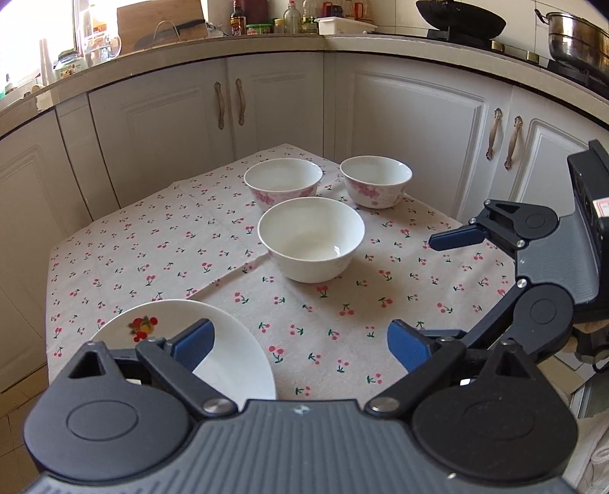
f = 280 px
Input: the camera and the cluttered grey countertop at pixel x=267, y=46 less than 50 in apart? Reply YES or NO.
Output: YES
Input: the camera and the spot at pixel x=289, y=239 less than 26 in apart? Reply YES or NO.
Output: YES
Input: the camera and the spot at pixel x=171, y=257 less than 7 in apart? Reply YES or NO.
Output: NO
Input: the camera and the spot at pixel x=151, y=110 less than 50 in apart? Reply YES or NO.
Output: YES
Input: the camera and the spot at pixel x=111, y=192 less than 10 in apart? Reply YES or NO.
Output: NO
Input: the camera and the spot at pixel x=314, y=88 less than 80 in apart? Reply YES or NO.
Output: YES
